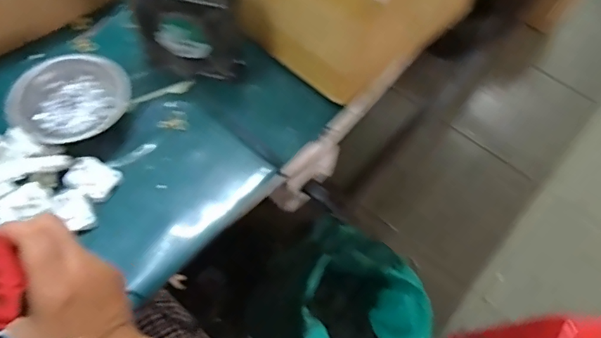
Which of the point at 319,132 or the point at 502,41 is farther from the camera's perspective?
the point at 502,41

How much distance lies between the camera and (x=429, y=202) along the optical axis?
4.793 feet

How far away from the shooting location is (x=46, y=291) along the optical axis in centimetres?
29.8

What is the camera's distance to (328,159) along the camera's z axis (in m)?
0.63

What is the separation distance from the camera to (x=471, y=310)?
121.6 cm

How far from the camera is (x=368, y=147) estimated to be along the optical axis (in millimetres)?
1536

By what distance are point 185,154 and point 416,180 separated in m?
1.04

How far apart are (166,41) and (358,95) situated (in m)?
0.25

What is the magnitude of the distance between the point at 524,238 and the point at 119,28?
113.6 cm

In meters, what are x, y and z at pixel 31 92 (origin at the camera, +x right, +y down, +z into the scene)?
(-0.319, -0.090, 0.557)

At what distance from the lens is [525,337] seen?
84.5 centimetres

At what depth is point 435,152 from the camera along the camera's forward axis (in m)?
1.51

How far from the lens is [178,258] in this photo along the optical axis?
0.52 m

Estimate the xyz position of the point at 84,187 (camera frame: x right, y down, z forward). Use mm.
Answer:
(-240, 21, 523)

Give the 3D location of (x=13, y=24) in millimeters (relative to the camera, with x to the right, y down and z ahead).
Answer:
(-380, -190, 623)

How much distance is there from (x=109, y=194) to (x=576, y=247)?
1.24 metres

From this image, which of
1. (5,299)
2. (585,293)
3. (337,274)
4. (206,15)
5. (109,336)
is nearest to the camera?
(5,299)

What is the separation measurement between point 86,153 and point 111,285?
244 millimetres

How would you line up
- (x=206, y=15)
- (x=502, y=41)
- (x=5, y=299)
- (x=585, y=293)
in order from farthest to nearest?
1. (x=502, y=41)
2. (x=585, y=293)
3. (x=206, y=15)
4. (x=5, y=299)

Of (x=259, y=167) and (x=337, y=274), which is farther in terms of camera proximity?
(x=337, y=274)

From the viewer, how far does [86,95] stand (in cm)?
58.7

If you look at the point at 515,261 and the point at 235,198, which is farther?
the point at 515,261

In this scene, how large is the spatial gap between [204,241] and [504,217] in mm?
1111
